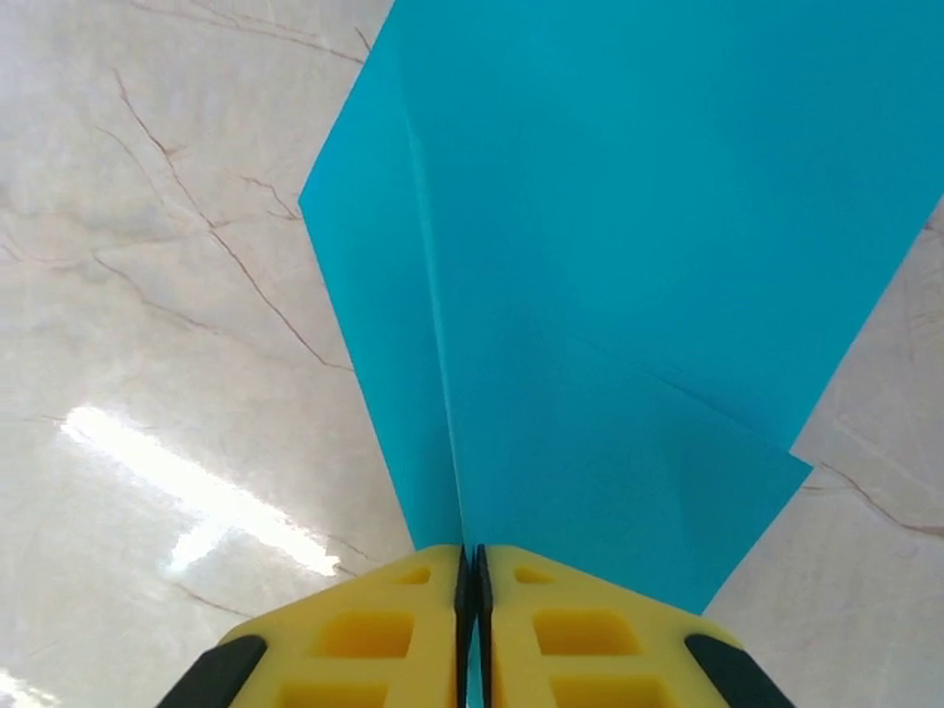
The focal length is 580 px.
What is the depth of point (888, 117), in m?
0.093
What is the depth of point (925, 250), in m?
0.098
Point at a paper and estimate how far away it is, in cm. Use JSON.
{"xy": [620, 266], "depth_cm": 9.7}
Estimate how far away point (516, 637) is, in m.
0.063
